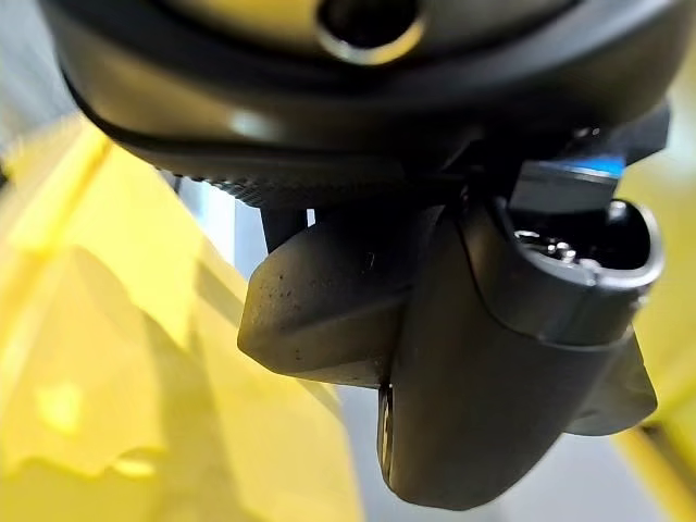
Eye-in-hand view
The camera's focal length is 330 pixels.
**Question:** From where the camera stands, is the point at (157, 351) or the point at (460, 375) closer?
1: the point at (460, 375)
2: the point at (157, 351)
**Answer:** 1

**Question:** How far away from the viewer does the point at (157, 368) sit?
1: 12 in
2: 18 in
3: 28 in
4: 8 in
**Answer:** 4

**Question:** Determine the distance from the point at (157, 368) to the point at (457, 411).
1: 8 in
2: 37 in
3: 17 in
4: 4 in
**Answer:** 1

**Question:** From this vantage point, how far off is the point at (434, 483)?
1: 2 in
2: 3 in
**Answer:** 2

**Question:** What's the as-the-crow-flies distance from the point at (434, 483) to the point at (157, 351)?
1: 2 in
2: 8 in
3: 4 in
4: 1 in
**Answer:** 2

